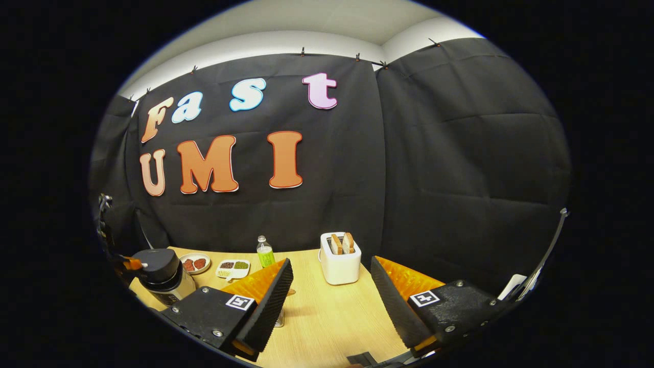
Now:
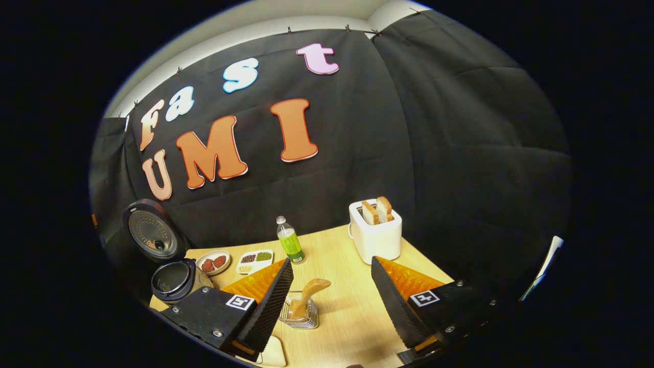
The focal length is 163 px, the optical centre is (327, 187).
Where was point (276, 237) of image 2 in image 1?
[254, 251]
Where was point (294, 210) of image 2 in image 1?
[272, 230]
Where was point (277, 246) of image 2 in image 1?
[253, 258]
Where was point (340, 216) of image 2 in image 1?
[312, 242]
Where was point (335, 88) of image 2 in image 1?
[329, 124]
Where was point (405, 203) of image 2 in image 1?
[374, 236]
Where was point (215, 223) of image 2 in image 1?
[200, 229]
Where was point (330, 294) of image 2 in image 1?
[295, 303]
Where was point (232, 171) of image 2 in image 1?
[224, 187]
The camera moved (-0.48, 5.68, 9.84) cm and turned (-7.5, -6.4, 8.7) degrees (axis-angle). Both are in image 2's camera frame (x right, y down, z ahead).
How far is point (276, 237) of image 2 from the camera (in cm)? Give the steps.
Match in image 1: (254, 251)
Lens distortion: too large to triangulate
Estimated depth ≈ 76.0 cm
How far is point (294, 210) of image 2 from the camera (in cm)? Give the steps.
Match in image 1: (272, 230)
Lens distortion: too large to triangulate
Estimated depth ≈ 73.7 cm
